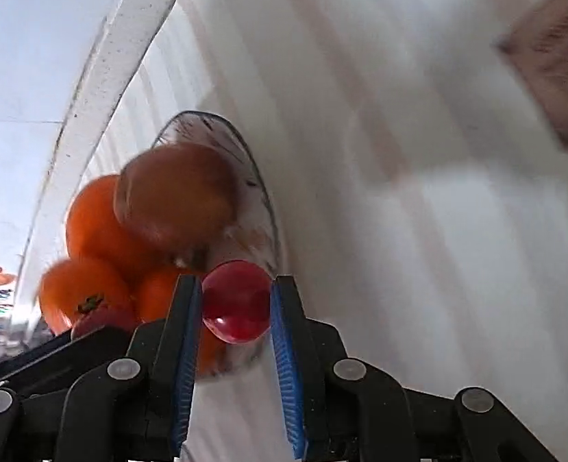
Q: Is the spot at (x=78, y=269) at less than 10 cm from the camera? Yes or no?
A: No
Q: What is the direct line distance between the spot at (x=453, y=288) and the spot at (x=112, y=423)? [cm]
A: 15 cm
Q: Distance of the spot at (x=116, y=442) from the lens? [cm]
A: 6 cm
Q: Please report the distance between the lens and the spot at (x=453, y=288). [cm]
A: 17 cm
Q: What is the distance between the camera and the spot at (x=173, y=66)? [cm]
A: 32 cm
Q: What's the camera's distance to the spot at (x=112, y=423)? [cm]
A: 6 cm
